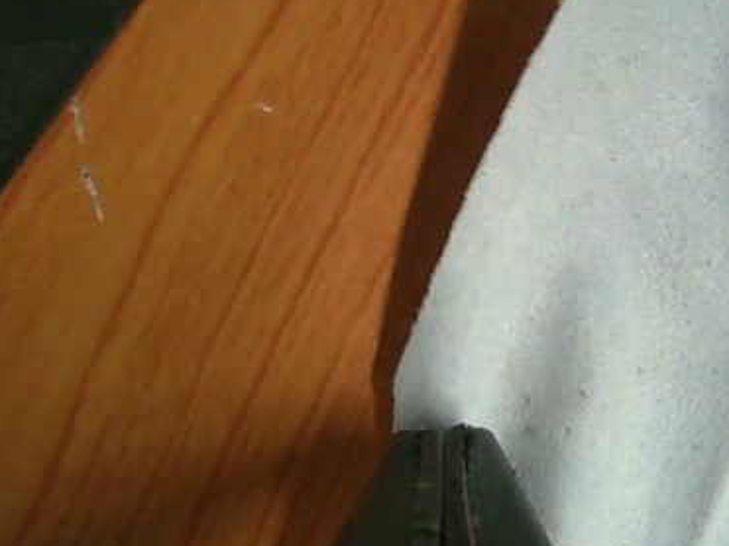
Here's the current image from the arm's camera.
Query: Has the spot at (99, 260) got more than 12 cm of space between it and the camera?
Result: No
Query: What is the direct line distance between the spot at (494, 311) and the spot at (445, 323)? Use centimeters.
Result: 0.7 cm
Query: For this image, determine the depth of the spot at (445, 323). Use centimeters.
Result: 10.1 cm
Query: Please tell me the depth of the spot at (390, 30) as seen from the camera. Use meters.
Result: 0.100 m
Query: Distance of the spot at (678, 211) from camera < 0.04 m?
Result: No
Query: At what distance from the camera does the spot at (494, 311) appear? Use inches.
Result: 4.0 in
